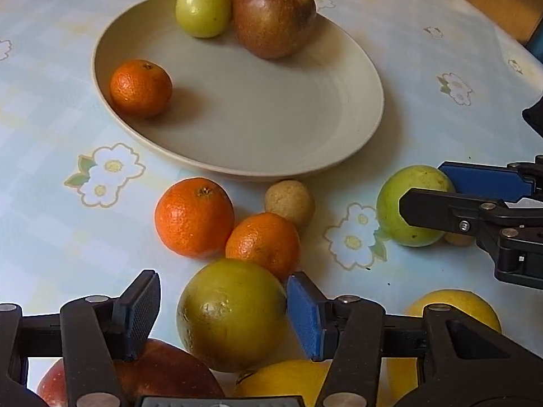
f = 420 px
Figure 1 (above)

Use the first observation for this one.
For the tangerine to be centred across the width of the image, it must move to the right.
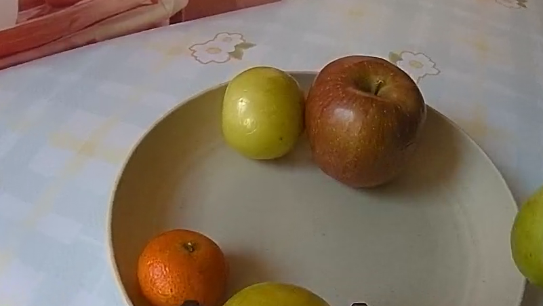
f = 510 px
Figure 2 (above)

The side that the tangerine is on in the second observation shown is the left.
